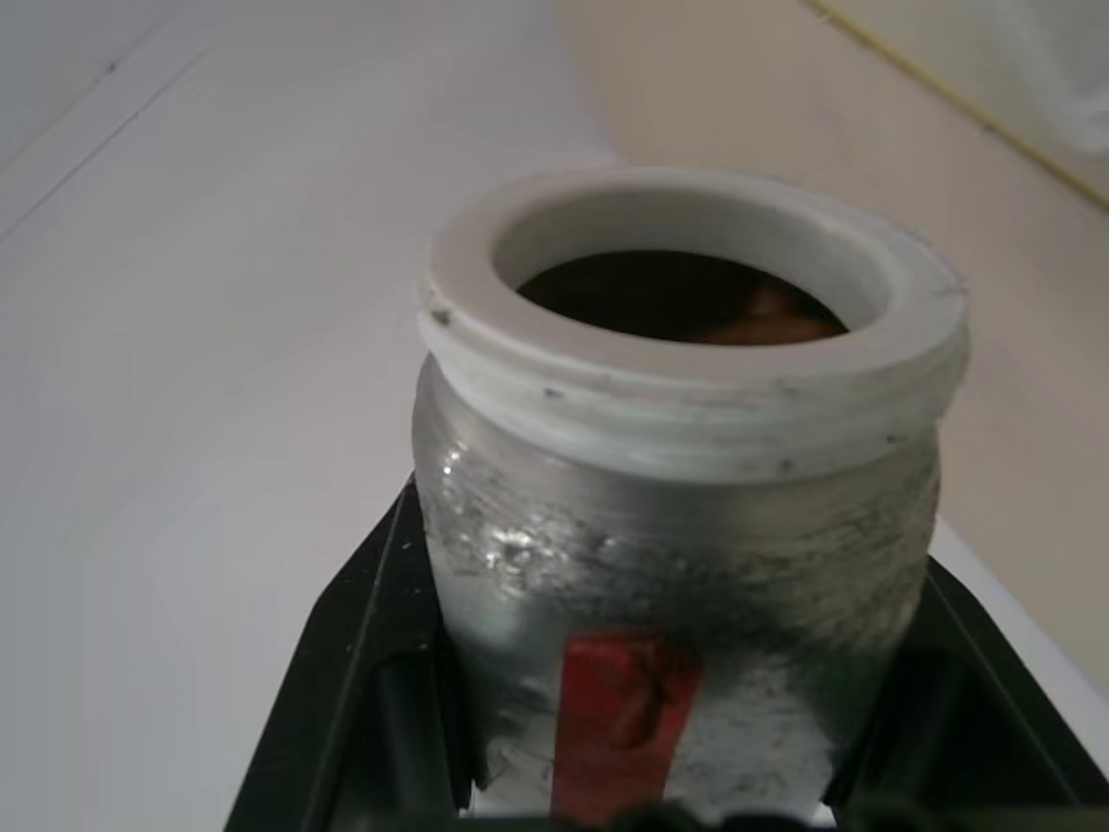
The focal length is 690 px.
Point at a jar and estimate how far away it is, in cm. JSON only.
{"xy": [636, 538], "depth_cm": 5.2}
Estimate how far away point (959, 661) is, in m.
0.061
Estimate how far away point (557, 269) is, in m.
0.066
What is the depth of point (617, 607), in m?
0.054
